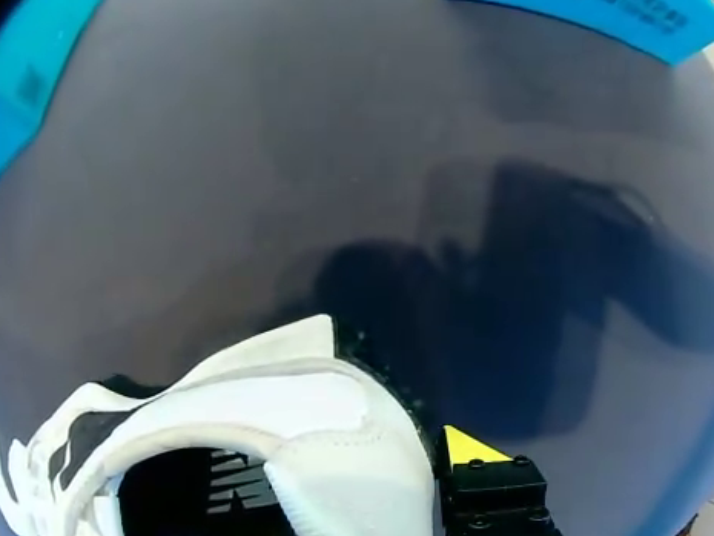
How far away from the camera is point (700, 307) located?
0.178 m

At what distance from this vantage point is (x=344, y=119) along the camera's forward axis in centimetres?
18.4

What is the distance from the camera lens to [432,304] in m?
0.172

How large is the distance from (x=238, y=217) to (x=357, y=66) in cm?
12.4

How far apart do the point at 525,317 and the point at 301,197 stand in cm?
14.9

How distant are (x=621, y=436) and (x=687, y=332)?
0.126m

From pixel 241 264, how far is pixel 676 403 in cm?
37.1

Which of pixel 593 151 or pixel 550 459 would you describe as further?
pixel 593 151

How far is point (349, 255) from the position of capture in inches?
6.86

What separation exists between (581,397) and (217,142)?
0.291m

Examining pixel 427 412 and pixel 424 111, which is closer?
pixel 427 412

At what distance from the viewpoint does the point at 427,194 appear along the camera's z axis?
0.179 metres

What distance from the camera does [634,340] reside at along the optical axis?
0.566 feet

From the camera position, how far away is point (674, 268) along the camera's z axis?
18.1 centimetres

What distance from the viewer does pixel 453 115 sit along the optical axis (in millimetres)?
187

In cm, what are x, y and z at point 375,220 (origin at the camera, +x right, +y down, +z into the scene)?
(1.0, -2.6, 17.7)

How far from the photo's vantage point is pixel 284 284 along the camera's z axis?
171 mm

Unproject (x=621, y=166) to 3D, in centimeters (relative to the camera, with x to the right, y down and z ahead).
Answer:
(20.6, -9.3, 18.9)

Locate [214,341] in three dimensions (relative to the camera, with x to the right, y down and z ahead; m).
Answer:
(-0.082, 0.038, 0.167)
